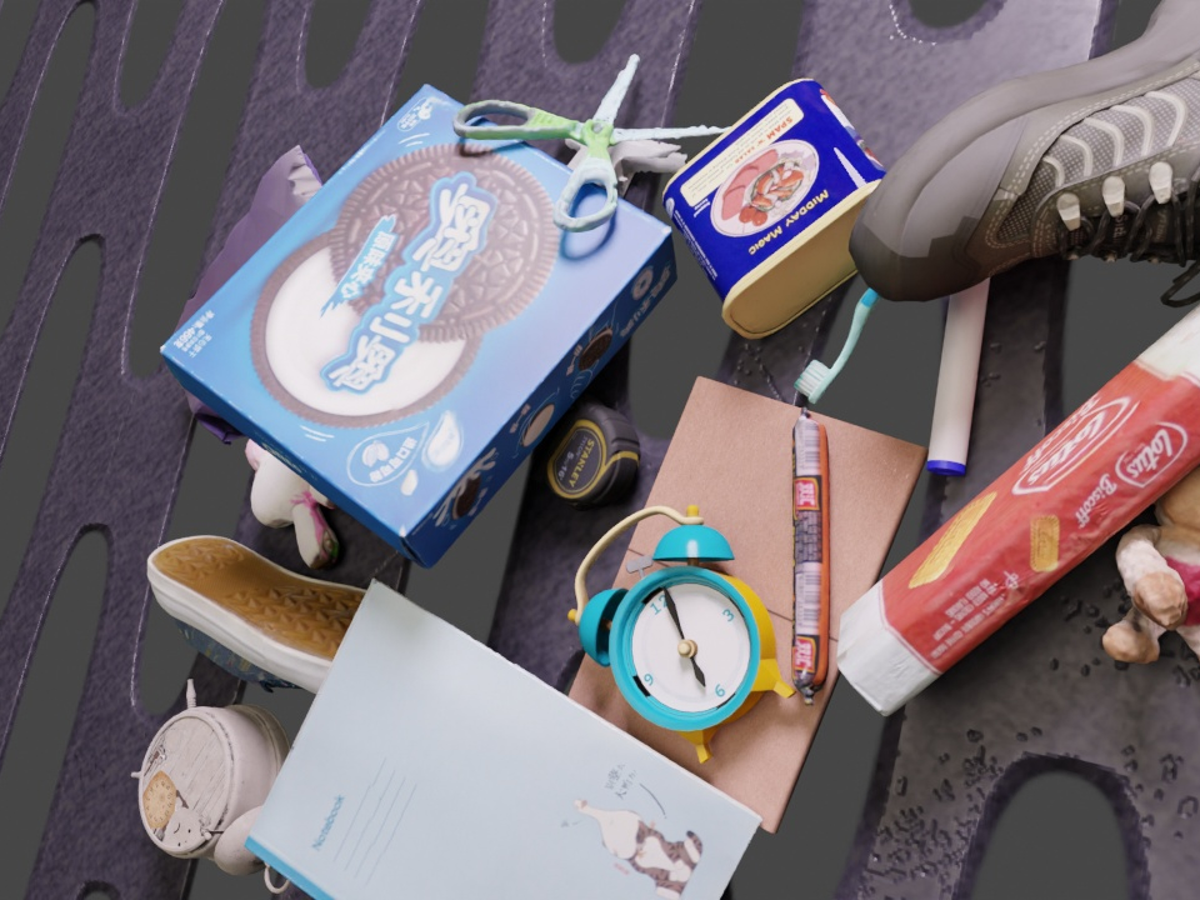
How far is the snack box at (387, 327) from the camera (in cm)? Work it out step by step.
Edge pixels: (566, 164), (295, 474)
Physical size parallel to the image plane ~ 24.1 cm
Size in the image = sqrt((566 - 295)**2 + (474 - 164)**2) = 412 px
Focal length ~ 1150 px
Distance from the camera = focal length * physical size / size in the image = 1150 * 24.1 / 412 = 67.3 cm
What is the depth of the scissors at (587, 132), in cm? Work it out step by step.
Edge pixels: (453, 120), (723, 130)
Physical size parallel to the image plane ~ 16.0 cm
Size in the image = sqrt((723 - 453)**2 + (130 - 120)**2) = 270 px
Distance from the camera = focal length * physical size / size in the image = 1150 * 16.0 / 270 = 68.1 cm
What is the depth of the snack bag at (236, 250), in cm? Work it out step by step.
Edge pixels: (297, 146), (204, 427)
Physical size parallel to the image plane ~ 21.2 cm
Size in the image = sqrt((297 - 204)**2 + (427 - 146)**2) = 296 px
Distance from the camera = focal length * physical size / size in the image = 1150 * 21.2 / 296 = 82.4 cm
